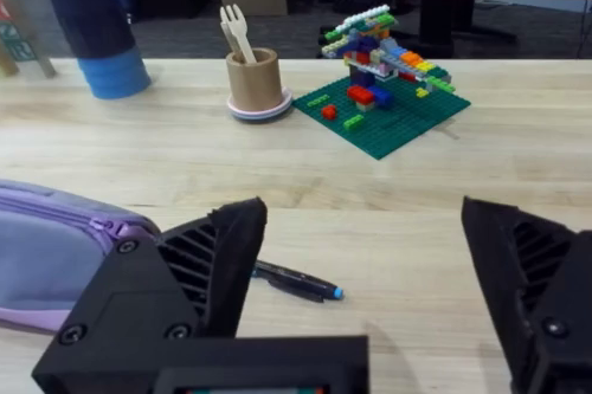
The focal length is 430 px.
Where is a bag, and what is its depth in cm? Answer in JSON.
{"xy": [37, 252], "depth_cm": 28.5}
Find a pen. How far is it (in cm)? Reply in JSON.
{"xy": [294, 282], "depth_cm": 33.3}
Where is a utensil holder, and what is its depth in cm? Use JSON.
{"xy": [253, 79], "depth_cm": 48.8}
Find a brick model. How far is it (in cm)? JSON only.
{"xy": [380, 75], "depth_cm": 50.2}
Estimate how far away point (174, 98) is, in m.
0.57
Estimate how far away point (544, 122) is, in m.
0.50
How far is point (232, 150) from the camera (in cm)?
47.7
